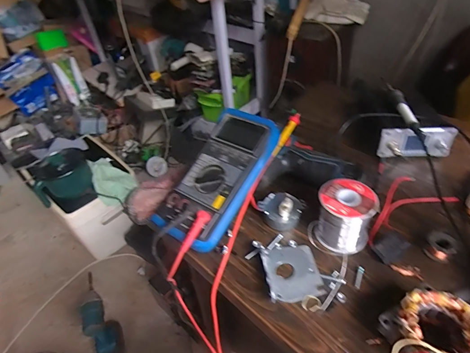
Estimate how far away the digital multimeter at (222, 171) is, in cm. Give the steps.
Edge pixels: (262, 117), (177, 240)
Physical size ~ 19.9 cm
Size in the image = sqrt((262 - 177)**2 + (240 - 117)**2) = 150 px
Focal length ~ 320 px
Depth = focal length * physical size / size in the image = 320 * 19.9 / 150 = 42.5 cm
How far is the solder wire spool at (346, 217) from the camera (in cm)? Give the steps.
Edge pixels: (346, 178), (346, 254)
Physical size ~ 9.4 cm
Size in the image = 254 - 178 = 76 px
Depth = focal length * physical size / size in the image = 320 * 9.4 / 76 = 39.6 cm
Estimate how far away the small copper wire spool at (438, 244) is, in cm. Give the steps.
Edge pixels: (423, 247), (458, 247)
Physical size ~ 4.2 cm
Size in the image = 458 - 423 = 35 px
Depth = focal length * physical size / size in the image = 320 * 4.2 / 35 = 38.4 cm
